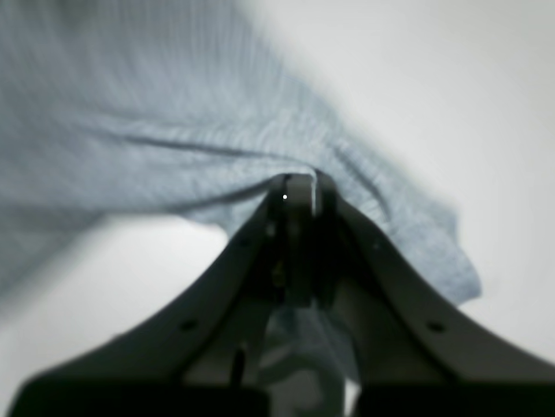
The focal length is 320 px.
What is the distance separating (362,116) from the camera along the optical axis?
0.150 m

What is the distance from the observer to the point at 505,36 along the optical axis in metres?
0.158

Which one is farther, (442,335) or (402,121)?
(402,121)

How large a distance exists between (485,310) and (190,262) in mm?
156

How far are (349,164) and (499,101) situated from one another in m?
0.097

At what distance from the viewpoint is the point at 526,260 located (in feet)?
0.541

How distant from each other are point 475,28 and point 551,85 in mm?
56

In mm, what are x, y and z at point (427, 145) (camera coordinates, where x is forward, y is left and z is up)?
(157, -77, 32)

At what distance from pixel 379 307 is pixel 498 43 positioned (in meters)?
0.173

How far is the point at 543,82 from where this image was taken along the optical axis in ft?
0.533

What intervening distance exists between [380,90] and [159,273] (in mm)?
136

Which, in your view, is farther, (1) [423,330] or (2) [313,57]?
(2) [313,57]

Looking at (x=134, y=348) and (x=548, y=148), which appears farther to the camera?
(x=548, y=148)

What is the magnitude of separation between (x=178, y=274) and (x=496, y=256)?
0.540ft

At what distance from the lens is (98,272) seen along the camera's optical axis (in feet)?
0.478

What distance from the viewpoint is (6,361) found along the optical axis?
14.4 cm

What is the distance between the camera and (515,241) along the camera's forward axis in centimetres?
16.4

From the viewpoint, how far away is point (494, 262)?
0.163 m

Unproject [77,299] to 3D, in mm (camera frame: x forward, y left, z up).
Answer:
(146, 86, -39)

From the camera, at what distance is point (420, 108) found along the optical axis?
15.6 cm

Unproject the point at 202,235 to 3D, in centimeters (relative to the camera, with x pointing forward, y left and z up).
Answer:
(14.2, 3.2, -1.2)
